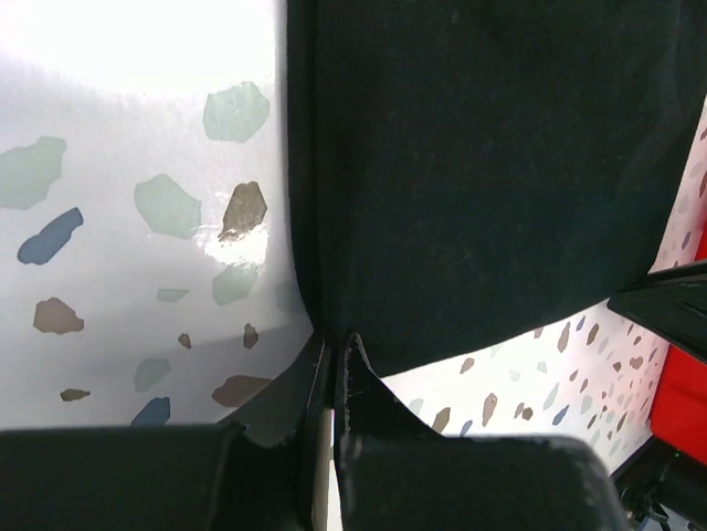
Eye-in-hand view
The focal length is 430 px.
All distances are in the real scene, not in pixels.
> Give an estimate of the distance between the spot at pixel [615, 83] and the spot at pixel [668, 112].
0.067 metres.
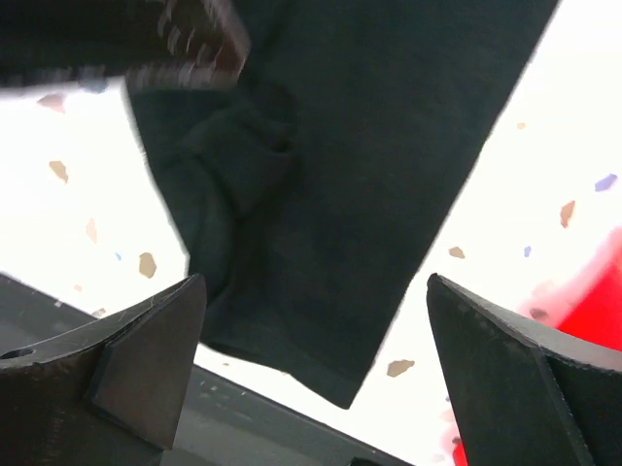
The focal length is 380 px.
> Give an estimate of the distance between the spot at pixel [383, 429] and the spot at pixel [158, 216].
0.206 metres.
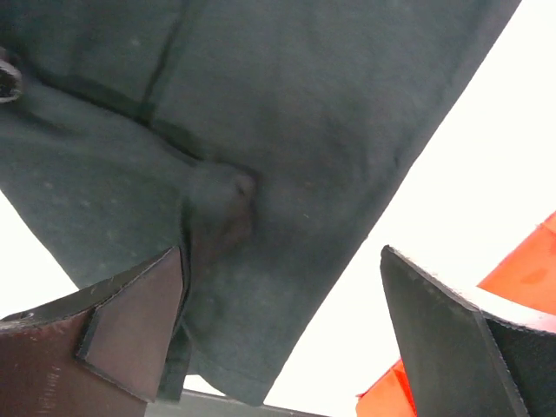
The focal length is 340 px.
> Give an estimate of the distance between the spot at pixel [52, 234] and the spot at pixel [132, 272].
0.083 metres.
